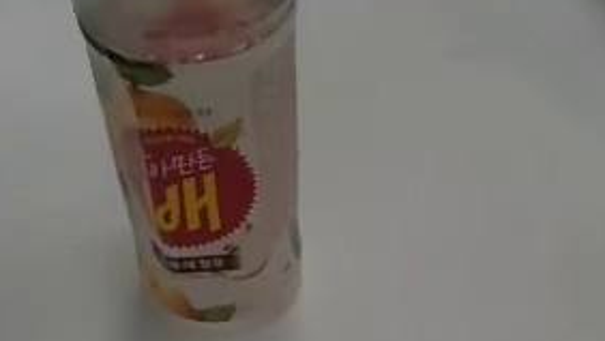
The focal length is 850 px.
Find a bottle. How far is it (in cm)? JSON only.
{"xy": [183, 3], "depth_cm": 23.0}
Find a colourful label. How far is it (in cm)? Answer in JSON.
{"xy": [209, 181], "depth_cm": 27.8}
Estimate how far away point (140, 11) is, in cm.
23.1
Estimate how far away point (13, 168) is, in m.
0.39
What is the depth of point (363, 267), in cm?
37.2
